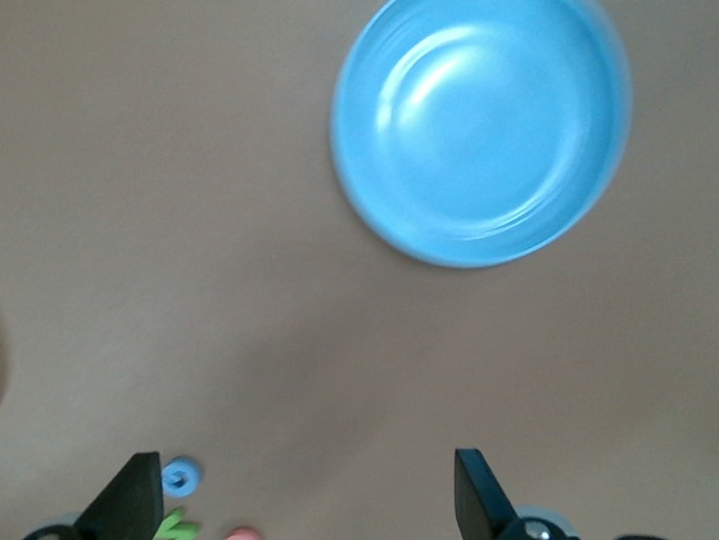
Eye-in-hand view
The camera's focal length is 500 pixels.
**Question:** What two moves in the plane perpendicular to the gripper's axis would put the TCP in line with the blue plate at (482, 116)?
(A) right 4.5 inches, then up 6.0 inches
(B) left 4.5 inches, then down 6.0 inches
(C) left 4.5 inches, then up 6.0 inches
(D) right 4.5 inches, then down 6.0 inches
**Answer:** A

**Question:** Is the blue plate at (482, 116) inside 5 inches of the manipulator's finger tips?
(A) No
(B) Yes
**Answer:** A

